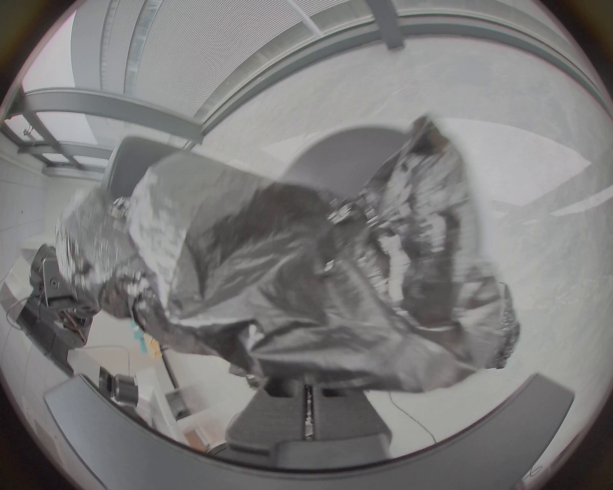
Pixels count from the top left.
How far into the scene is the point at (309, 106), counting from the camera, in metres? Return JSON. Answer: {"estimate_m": 0.45}
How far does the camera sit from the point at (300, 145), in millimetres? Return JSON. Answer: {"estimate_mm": 470}
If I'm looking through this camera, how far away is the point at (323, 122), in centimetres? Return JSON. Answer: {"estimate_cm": 42}
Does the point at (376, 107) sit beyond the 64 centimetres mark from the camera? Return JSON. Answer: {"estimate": false}
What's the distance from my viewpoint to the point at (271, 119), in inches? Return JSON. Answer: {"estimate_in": 22}
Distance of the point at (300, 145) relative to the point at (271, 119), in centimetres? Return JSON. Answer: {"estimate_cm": 26}
